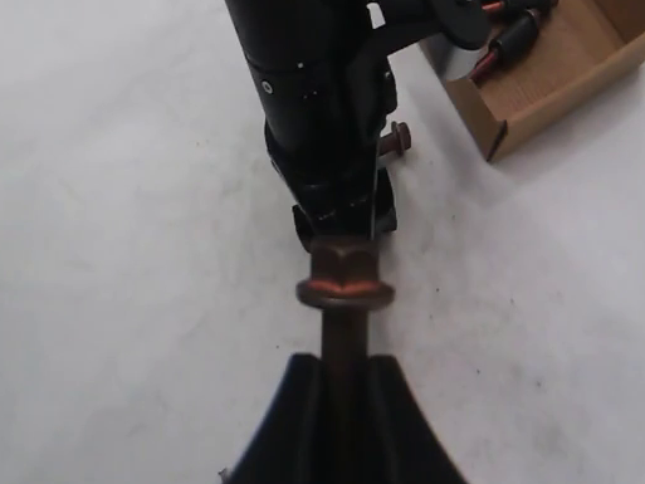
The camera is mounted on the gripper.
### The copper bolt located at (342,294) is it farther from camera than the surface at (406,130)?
no

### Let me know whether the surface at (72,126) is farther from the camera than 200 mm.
yes

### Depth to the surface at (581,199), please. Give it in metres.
0.336 m

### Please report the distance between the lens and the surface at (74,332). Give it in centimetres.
33.9 cm

